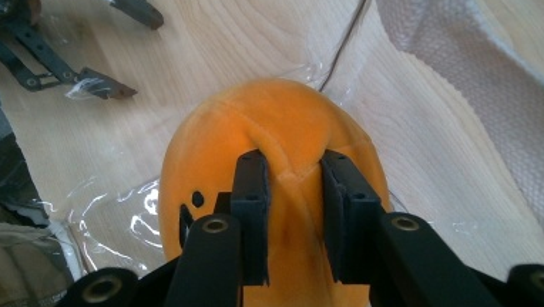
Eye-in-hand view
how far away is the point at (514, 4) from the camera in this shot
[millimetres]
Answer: The point at (514, 4) sits about 269 mm away.
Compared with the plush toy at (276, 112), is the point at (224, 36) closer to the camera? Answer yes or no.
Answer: No.
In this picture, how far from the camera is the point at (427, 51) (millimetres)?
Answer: Somewhere near 103 mm.
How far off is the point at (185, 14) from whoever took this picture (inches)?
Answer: The depth is 10.8 in.
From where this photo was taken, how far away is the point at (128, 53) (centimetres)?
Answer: 27.0 cm.
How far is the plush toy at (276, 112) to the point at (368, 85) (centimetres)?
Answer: Straight line: 17.3 cm.
